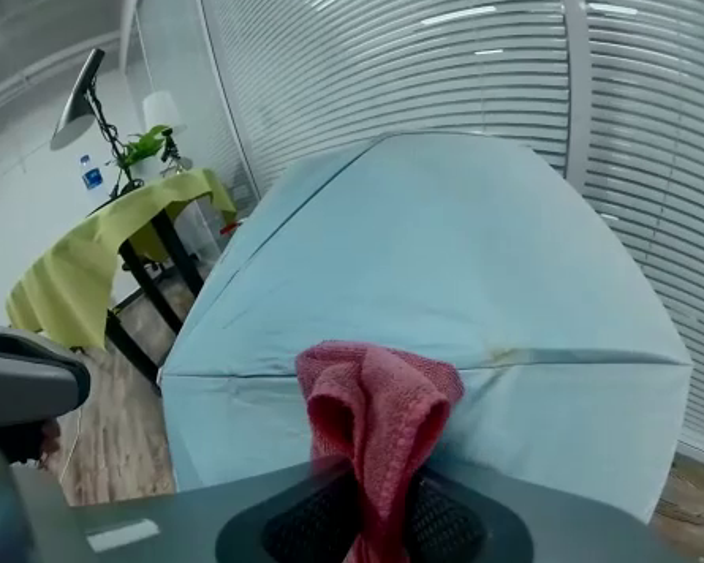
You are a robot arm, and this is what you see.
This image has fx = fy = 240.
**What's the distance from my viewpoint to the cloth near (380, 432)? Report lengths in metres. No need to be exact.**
0.07

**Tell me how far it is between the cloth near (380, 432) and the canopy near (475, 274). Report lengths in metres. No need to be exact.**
0.10

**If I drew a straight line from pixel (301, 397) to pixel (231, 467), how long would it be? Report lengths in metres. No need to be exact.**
0.09

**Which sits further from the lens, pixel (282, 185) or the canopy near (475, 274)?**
pixel (282, 185)

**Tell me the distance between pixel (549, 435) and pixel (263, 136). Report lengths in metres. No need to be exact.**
1.12

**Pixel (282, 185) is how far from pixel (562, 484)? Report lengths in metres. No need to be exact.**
0.41

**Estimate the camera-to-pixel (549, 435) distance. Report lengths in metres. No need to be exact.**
0.07

